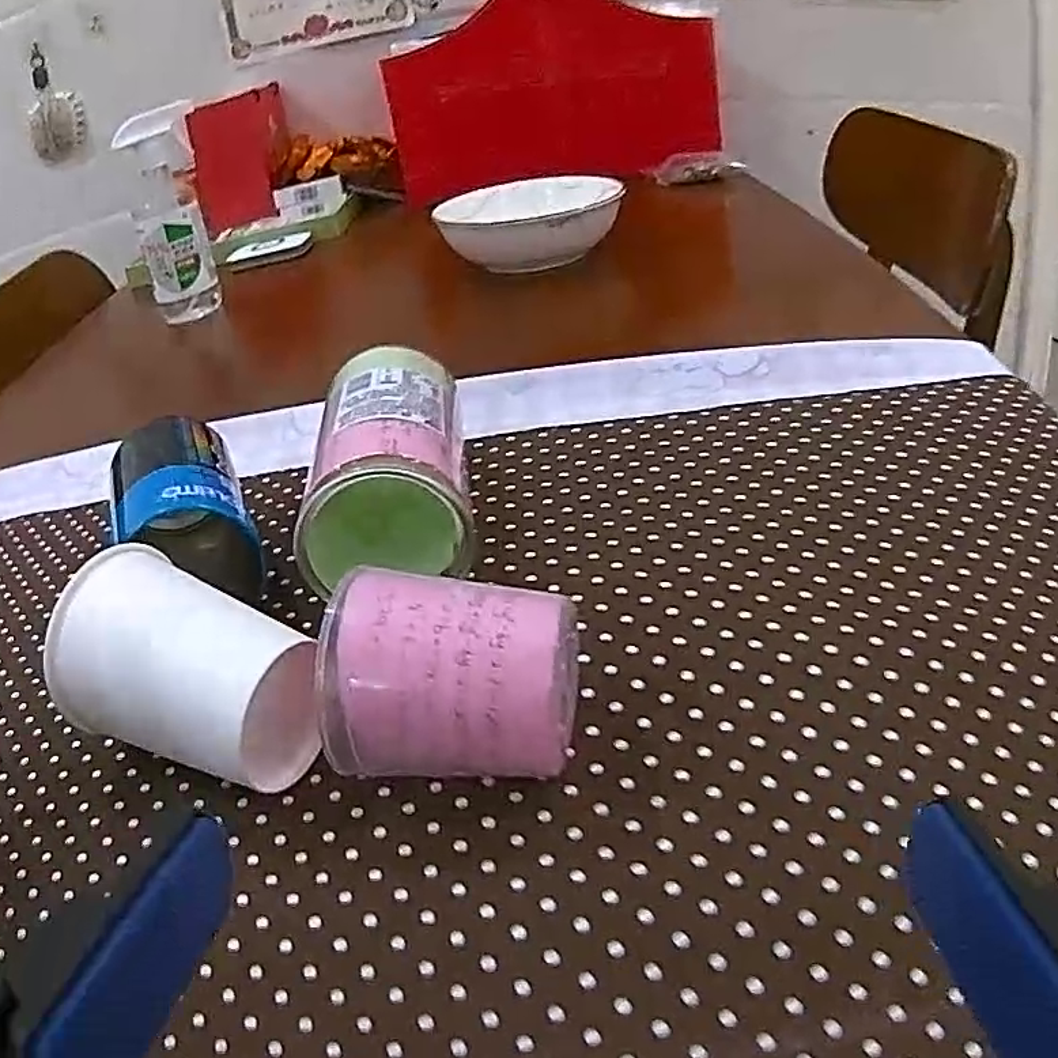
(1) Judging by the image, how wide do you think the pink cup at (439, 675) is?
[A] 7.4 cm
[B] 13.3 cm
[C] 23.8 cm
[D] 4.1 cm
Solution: [A]
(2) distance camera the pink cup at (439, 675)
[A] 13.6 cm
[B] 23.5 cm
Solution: [B]
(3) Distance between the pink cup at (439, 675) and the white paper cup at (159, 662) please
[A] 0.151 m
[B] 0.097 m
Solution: [B]
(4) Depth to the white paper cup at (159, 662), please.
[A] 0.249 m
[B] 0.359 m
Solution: [A]
